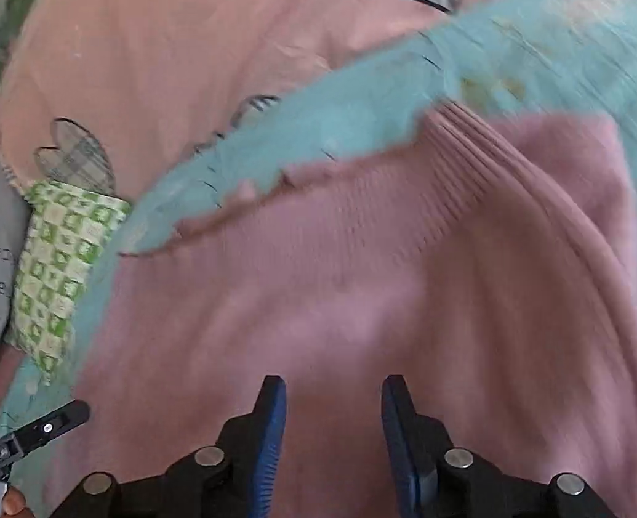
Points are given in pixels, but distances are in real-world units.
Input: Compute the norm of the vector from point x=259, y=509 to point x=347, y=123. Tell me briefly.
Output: Around 28.0 cm, point to point.
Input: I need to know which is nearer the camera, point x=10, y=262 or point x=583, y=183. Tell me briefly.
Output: Going with point x=583, y=183.
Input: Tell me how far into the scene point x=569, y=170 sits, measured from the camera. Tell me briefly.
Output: 13.6 cm.
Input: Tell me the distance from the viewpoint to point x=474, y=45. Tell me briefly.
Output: 23.8 cm, roughly.
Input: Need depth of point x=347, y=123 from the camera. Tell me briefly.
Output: 29.2 cm or so.
